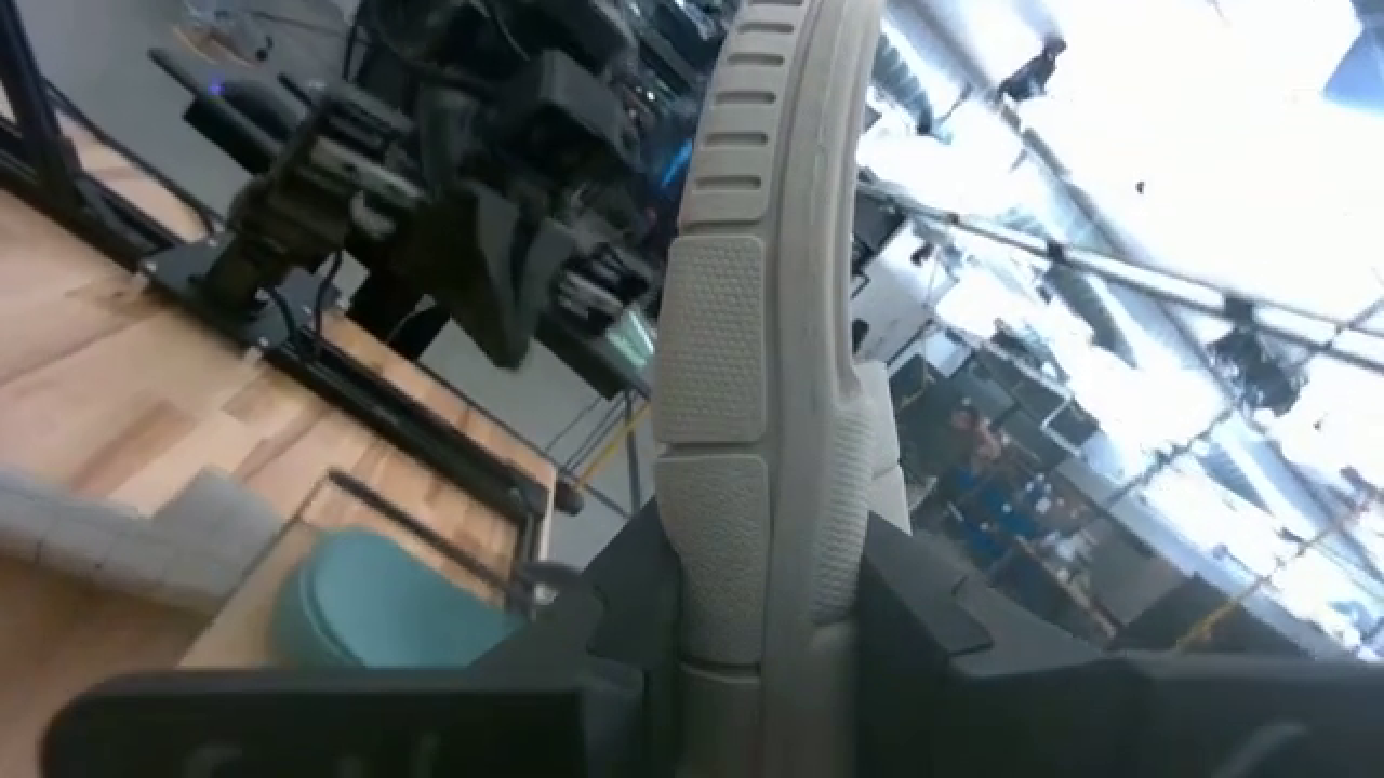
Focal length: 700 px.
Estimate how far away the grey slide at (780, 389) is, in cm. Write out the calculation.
Real size ≈ 2.4 cm
Endpoints: (660, 389), (863, 389)
Size in the image = 863 − 660 = 203 px
Depth = focal length × real size / size in the image = 700 × 2.4 / 203 = 8.3 cm
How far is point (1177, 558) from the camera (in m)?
4.562
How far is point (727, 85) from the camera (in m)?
0.087
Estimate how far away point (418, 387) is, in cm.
84.2
